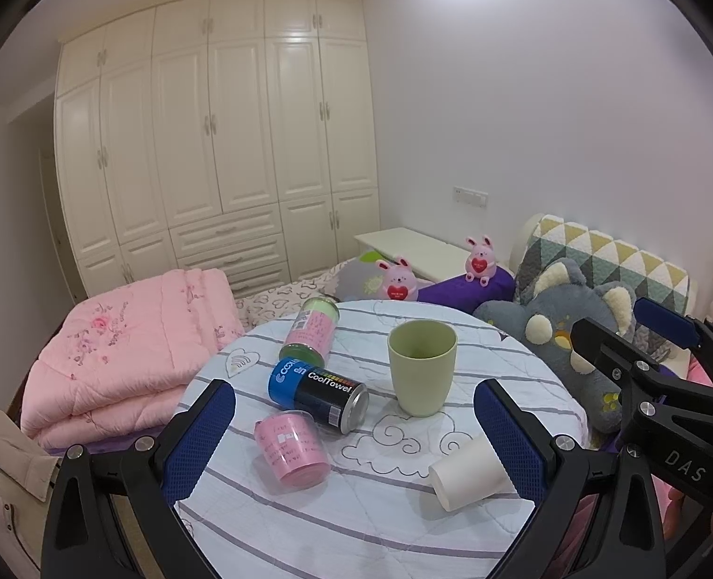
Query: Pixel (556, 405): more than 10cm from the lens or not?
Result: yes
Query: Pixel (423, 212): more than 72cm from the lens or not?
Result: yes
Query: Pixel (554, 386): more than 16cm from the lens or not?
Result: yes
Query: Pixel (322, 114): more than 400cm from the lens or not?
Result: no
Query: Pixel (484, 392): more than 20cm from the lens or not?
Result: no
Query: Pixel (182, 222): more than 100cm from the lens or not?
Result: yes
